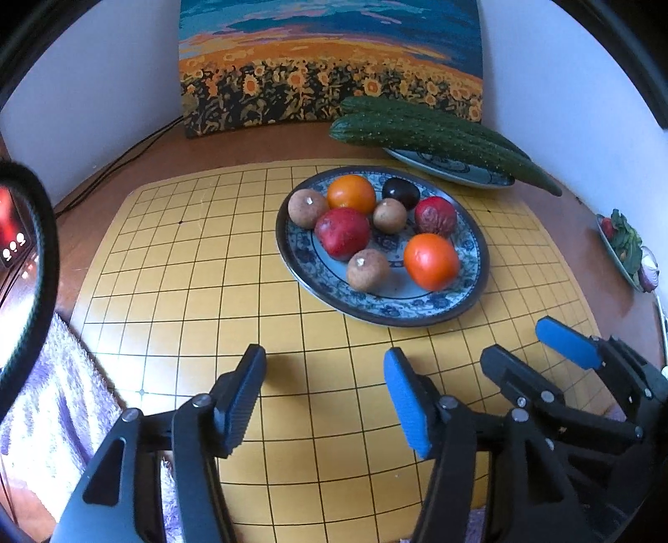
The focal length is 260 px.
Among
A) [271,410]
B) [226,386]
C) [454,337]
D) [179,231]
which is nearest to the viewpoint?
[226,386]

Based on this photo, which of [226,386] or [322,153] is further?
[322,153]

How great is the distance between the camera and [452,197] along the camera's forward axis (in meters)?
0.188

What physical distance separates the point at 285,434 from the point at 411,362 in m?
0.075

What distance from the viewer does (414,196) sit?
0.173m

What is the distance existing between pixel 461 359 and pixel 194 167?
30.6 centimetres

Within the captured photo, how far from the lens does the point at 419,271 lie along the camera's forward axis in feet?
0.439

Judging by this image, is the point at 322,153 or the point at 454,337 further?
the point at 322,153

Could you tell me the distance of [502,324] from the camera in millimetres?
141

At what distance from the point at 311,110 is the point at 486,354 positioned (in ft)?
1.171

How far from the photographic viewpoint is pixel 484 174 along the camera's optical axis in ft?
0.788

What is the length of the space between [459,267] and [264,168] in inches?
7.67

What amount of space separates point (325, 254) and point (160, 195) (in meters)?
0.185

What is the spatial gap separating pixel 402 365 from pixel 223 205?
0.180m

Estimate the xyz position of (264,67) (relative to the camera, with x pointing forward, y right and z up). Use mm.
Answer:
(251, -81, 298)

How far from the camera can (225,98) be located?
0.881 ft

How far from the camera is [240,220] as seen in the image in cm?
18.5

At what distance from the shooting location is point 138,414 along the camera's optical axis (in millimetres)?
61

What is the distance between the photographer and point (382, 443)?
0.104 metres

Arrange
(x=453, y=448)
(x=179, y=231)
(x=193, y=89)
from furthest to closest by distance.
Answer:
1. (x=193, y=89)
2. (x=179, y=231)
3. (x=453, y=448)

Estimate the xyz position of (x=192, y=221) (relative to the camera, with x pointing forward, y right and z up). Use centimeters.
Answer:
(18.5, -10.6, 5.1)

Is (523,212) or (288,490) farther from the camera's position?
(523,212)

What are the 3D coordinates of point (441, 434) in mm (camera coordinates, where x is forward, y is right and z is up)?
(63, 36, -46)
